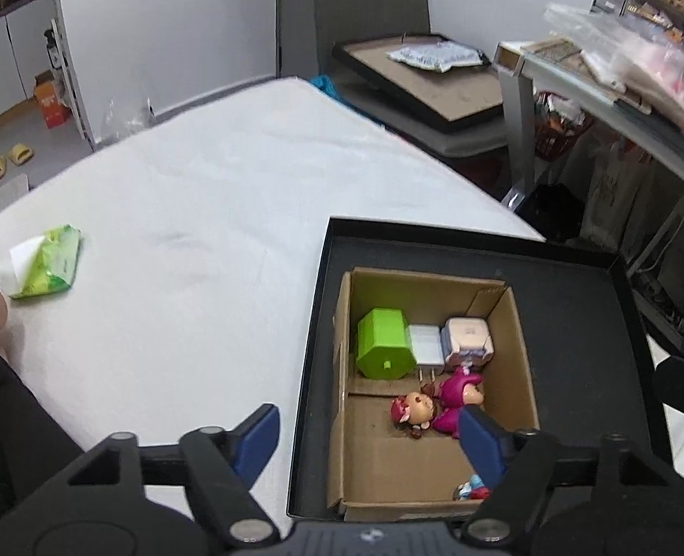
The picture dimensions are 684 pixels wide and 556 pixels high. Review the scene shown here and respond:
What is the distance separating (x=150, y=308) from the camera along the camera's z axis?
17.83 inches

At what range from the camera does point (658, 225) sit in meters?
0.694

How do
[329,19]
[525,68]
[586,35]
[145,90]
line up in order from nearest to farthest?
[586,35] < [525,68] < [329,19] < [145,90]

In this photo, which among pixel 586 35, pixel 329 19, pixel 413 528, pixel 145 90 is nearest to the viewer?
pixel 413 528

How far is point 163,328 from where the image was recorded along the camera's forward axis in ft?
1.428

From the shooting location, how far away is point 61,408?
0.366 meters

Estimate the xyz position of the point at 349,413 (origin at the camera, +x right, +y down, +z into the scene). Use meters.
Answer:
(0.007, 0.130, 0.375)

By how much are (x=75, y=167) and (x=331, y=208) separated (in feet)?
1.741

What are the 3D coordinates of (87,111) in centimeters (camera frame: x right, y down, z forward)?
(-105.0, -70.3, 133.1)

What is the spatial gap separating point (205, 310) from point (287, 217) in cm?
17.7

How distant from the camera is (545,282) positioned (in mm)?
498

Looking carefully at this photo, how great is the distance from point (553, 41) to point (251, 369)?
0.712m

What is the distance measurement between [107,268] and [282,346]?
0.283 metres

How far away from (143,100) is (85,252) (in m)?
1.237

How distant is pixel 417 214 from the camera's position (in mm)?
570

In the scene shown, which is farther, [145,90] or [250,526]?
[145,90]

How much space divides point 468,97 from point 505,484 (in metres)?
0.967

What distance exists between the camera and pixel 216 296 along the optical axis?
46.7 cm

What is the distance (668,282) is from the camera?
0.733 metres

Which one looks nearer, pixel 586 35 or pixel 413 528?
pixel 413 528

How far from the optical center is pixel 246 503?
6.5 cm

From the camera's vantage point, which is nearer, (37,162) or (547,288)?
(547,288)

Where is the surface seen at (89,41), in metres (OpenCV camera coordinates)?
(-0.990, -0.938, 1.154)
